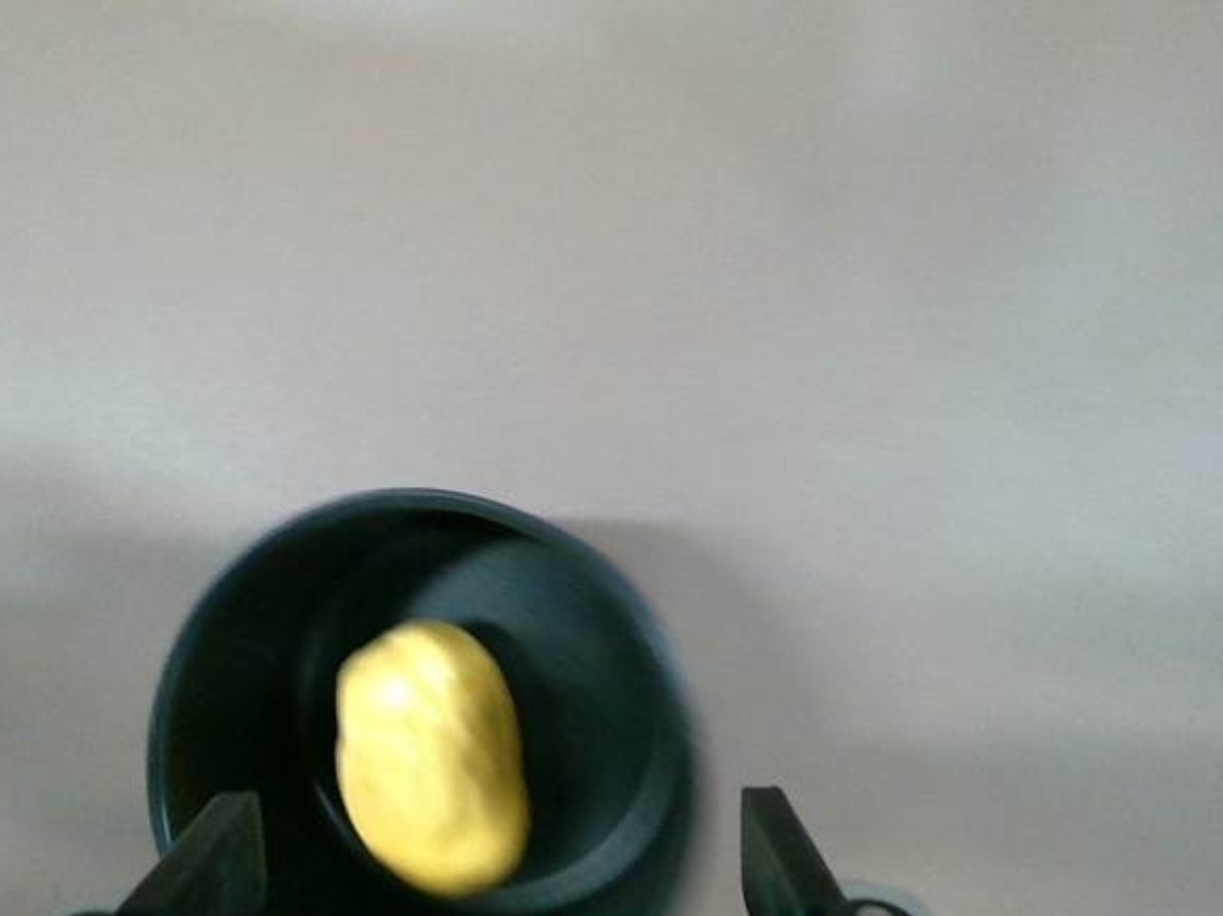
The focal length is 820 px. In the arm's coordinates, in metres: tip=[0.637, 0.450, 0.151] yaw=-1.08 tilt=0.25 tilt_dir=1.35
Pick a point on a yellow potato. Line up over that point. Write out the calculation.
Yellow potato: pixel (427, 736)
Where the gripper would land: (596, 681)
Gap right in the picture: about -0.050 m
Gap up in the picture: about -0.011 m
Picture right, in the arm's axes = (cos(yaw), sin(yaw)) = (cos(-1.08), sin(-1.08)) = (0.471, -0.882)
Picture up, in the arm's axes = (-sin(yaw), cos(yaw)) = (0.882, 0.471)
Move = gap right * picture right + gap up * picture up = -0.050 * (0.471, -0.882) + (-0.011) * (0.882, 0.471) = (-0.033, 0.039) m
New position = tip + move = (0.637, 0.450) + (-0.033, 0.039) = (0.604, 0.489) m
Length of the move = sqrt((-0.033)^2 + 0.039^2) = 0.051 m
Lined up before the move (within 0.02 m)? 0.051 >= 0.02, so no
